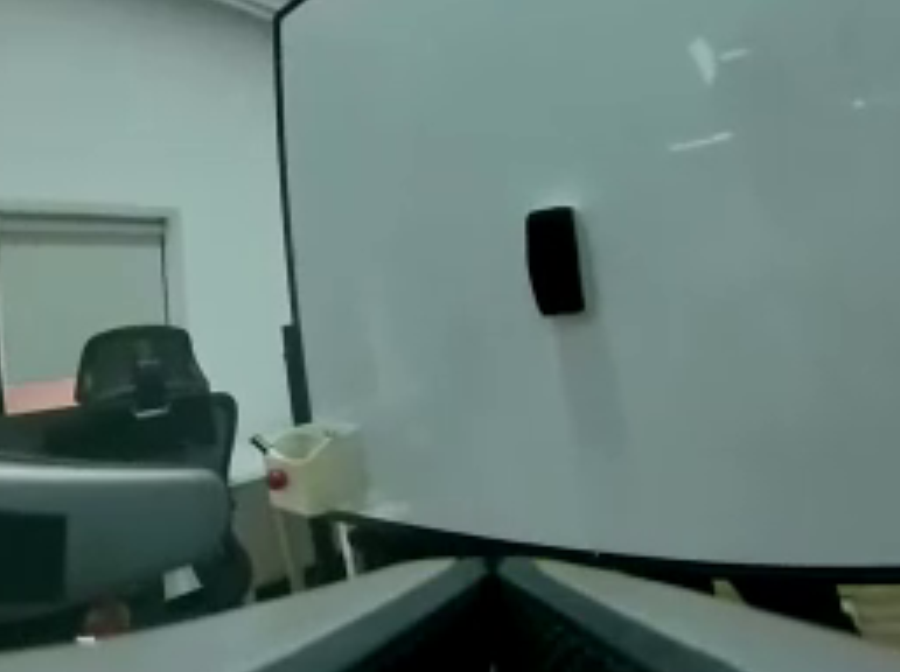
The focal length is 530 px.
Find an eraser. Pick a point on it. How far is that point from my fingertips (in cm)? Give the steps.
Where the fingertips would meet: at (448, 547), depth ≈ 10.7 cm
Eraser: at (558, 264), depth ≈ 52.7 cm
Ahead = object depth - fingertip depth = 52.7 - 10.7 = 42.0 cm
Right of the fingertips ≈ 8.5 cm
Down from the fingertips ≈ -8.8 cm
Straight-line distance = √(ahead² + right² + down²) = √(42.0² + 8.5² + (-8.8)²) = 43.7 cm
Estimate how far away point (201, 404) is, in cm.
132.6
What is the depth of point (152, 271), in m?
2.14
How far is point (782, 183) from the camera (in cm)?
42.7
